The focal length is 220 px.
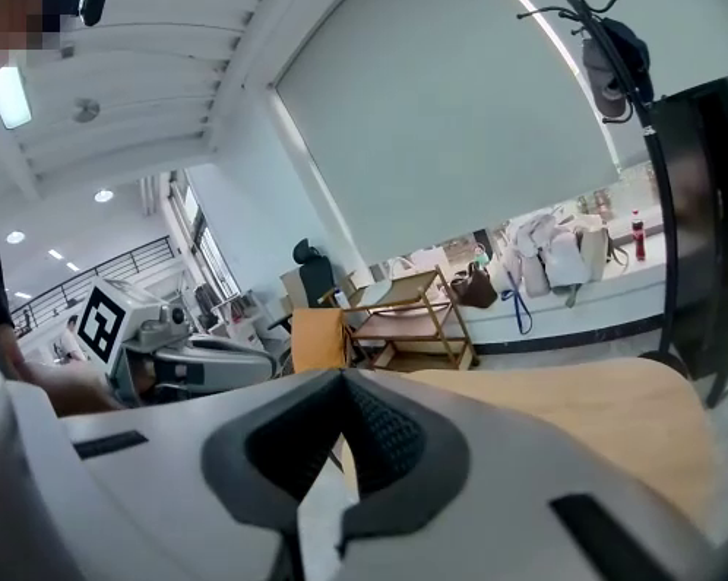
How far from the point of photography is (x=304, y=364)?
1.078 meters

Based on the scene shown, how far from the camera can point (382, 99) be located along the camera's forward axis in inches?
41.58

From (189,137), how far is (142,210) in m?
5.331

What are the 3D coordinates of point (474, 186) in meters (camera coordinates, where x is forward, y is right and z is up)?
(1.072, 0.616, 0.558)

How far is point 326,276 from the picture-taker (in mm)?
1529

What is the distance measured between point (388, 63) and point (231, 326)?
2.785 meters

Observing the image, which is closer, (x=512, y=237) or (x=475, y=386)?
(x=475, y=386)

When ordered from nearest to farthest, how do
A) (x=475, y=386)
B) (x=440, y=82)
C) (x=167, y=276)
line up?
(x=475, y=386) → (x=440, y=82) → (x=167, y=276)

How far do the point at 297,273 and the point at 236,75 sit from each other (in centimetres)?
187.7

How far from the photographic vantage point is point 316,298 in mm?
1718

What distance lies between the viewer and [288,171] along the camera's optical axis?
1486 mm

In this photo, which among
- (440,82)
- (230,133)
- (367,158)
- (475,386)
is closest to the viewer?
(475,386)

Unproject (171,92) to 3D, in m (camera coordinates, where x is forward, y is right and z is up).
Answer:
(1.012, -1.605, 1.632)

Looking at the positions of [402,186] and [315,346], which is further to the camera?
[402,186]

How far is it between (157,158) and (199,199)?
1.395 meters

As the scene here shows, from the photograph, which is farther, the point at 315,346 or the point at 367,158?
the point at 367,158

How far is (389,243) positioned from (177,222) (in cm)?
667.7

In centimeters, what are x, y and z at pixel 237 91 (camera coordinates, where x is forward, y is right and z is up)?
(131.4, -110.9, 176.0)

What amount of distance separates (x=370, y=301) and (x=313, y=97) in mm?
1547

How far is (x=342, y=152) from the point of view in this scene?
1395 millimetres

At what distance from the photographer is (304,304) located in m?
2.217

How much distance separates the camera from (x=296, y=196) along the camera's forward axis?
1.568 metres

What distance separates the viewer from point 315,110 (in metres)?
1.309
